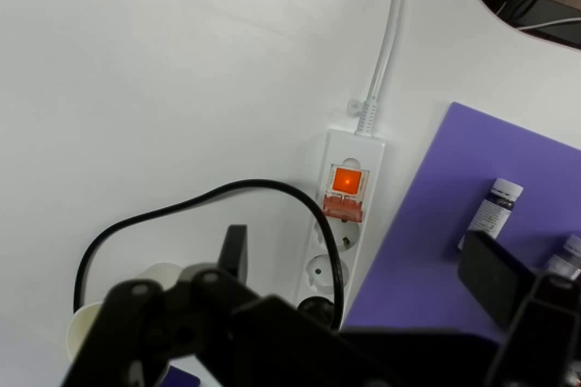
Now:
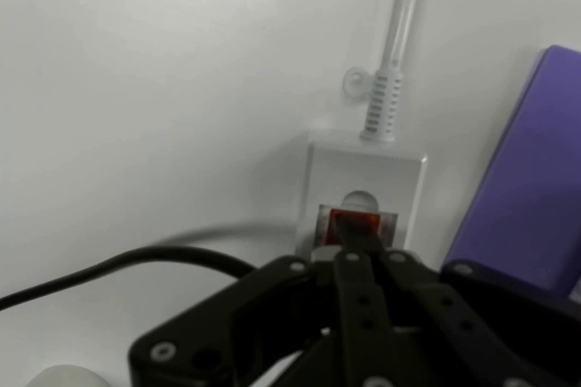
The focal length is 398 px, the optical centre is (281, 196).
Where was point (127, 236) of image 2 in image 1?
[218, 182]
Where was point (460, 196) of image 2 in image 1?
[406, 172]
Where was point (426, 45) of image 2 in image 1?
[390, 91]
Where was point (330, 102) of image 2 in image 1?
[339, 115]
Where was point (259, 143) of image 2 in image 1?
[299, 134]
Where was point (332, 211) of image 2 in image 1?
[337, 168]
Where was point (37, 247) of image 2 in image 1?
[164, 185]
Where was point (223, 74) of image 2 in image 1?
[284, 96]
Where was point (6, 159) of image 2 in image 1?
[157, 132]
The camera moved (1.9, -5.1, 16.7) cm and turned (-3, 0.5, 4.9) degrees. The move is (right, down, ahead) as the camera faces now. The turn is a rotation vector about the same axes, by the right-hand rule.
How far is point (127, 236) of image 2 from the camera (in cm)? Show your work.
In image 1: (218, 182)
Lens distortion: small
With the camera's turn undone = (218, 182) rotated by (3, -0.5, -4.9) degrees = (212, 167)
Shift in x = 212 - 127 = 85 px
Pixels from centre = 212 - 281 = -69 px
Depth = (focal length * move right - pixels from centre * move ahead) / shift = (398 * 1.9 - (-69) * 16.7) / 85 = (756.2 - (-1152.3)) / 85 = 1908.5 / 85 = 22.5 cm
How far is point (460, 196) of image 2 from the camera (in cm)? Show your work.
In image 1: (406, 172)
Lens distortion: small
With the camera's turn undone = (406, 172) rotated by (3, -0.5, -4.9) degrees = (399, 141)
Shift in x = 399 - 460 = -61 px
Pixels from centre = 399 - 281 = 118 px
Depth = (focal length * move right - pixels from centre * move ahead) / shift = (398 * 1.9 - 118 * 16.7) / (-61) = (756.2 - 1970.6) / (-61) = -1214.4 / (-61) = 19.9 cm
